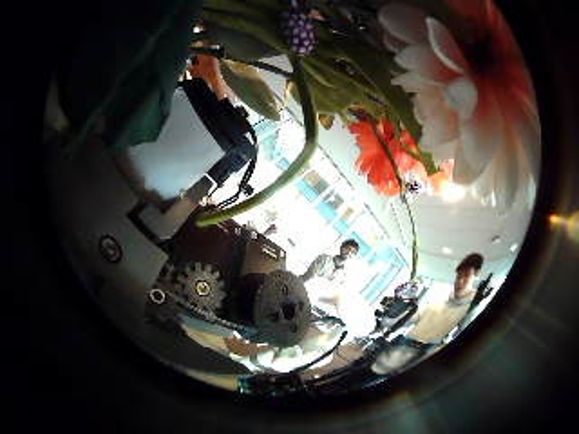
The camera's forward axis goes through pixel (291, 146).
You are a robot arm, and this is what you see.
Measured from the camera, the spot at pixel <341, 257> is 41.6 inches away.
